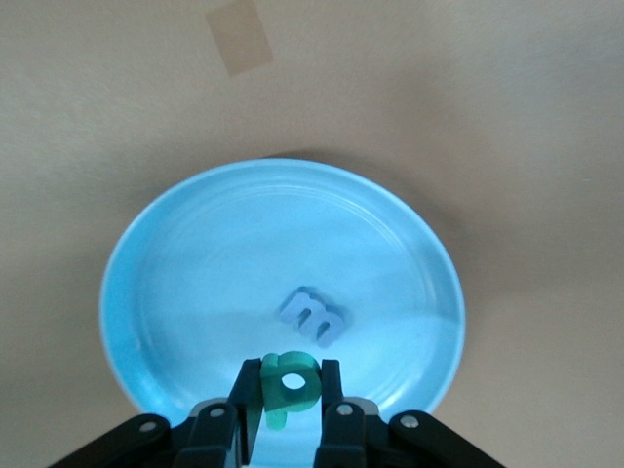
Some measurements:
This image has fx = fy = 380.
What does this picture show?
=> A black gripper holds a green piece over a round blue plate that has a blue letter-shaped piece on it.
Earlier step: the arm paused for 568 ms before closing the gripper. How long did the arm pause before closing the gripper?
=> The arm paused for 568 ms.
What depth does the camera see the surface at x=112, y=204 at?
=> roughly 0.208 metres
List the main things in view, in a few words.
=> Blue plate, blue letter, green piece, black gripper fingers
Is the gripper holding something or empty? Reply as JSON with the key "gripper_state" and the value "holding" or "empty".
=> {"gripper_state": "holding"}
